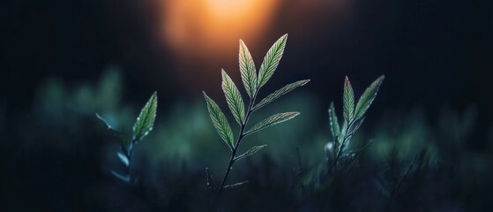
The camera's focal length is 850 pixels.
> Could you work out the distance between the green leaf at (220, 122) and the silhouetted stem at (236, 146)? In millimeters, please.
~20 mm
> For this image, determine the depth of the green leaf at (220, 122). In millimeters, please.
~544 mm
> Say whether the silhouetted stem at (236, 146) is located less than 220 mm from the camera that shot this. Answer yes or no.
no
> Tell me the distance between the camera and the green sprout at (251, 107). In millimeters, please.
~549 mm
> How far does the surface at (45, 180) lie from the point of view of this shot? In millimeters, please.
~565 mm
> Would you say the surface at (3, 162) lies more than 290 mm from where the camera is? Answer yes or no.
yes
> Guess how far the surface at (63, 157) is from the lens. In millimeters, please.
~597 mm
